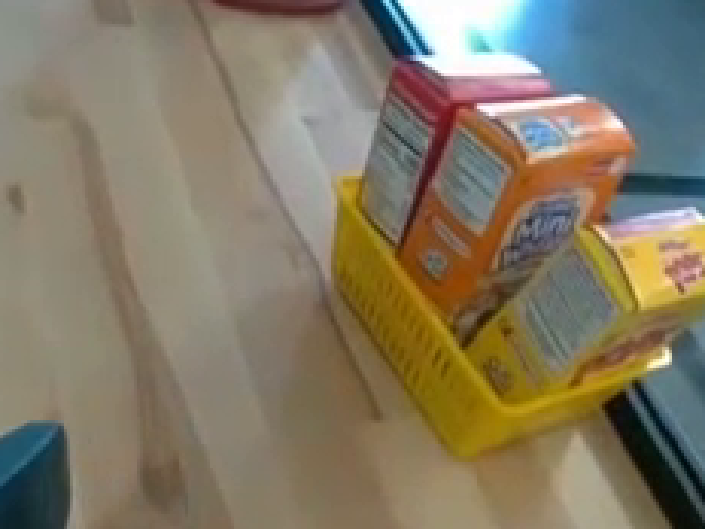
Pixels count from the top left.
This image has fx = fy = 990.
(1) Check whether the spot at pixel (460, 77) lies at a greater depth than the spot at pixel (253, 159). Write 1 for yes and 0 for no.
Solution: 0
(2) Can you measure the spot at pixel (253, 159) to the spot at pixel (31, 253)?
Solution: Approx. 153 mm
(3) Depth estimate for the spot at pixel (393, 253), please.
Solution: Approx. 470 mm
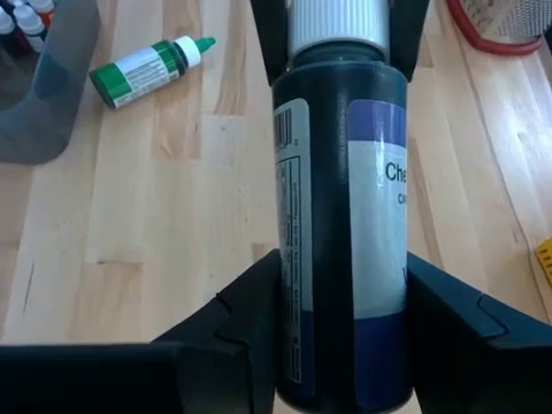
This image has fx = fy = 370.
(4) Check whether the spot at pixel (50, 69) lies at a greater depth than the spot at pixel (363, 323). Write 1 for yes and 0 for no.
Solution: 1
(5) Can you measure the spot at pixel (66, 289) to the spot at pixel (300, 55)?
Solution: Approx. 283 mm
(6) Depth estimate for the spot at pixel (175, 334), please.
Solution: Approx. 63 mm
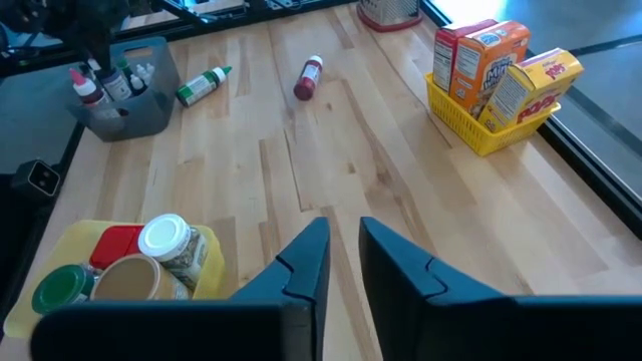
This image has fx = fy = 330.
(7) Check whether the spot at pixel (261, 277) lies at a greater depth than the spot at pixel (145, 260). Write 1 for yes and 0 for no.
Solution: 0
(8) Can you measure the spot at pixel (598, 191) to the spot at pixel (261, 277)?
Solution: Approx. 481 mm
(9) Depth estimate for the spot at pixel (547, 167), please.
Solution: Approx. 428 mm
